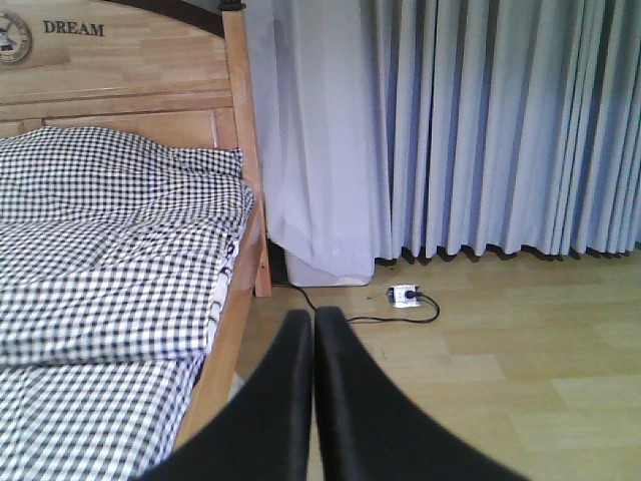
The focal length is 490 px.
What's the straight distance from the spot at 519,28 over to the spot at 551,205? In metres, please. 0.66 m
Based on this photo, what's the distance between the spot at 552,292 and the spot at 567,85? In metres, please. 0.73 m
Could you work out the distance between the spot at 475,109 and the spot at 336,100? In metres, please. 0.53 m
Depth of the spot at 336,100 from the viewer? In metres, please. 1.69 m
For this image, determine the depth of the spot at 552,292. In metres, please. 1.79 m
